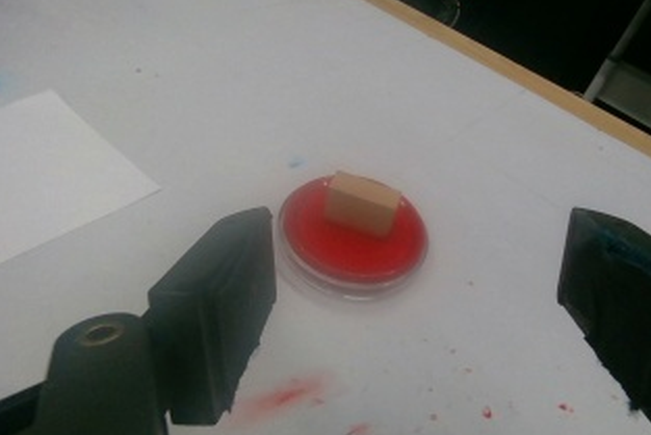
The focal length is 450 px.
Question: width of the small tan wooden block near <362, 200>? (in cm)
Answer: 3.5 cm

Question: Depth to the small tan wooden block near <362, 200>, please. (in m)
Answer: Approximately 0.221 m.

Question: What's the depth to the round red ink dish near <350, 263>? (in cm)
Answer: Around 22.0 cm.

